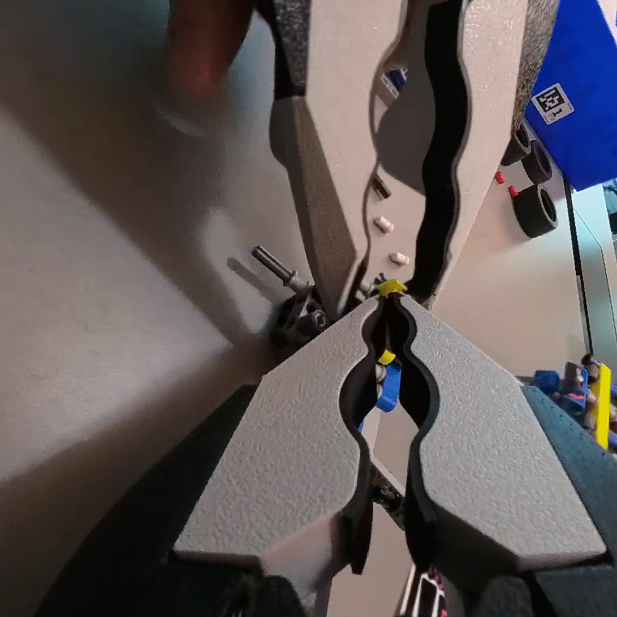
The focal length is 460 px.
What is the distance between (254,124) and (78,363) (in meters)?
0.123

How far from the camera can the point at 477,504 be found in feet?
0.213

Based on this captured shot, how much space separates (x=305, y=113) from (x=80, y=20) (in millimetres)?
96

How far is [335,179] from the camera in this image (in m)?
0.126

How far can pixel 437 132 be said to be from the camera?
0.480 feet

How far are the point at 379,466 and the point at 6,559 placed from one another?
10.4 centimetres

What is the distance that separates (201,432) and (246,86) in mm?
169

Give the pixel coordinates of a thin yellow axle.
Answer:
(389, 286)

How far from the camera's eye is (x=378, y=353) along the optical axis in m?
0.127

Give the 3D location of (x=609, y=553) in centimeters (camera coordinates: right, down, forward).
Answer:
(4.2, 3.4, 5.5)

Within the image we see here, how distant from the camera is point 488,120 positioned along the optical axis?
0.450 ft

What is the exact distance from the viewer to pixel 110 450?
0.426ft

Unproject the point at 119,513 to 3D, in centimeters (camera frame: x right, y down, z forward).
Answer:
(-2.7, 3.1, 7.3)

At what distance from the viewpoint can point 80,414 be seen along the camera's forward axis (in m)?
0.129

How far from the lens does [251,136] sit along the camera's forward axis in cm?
20.2
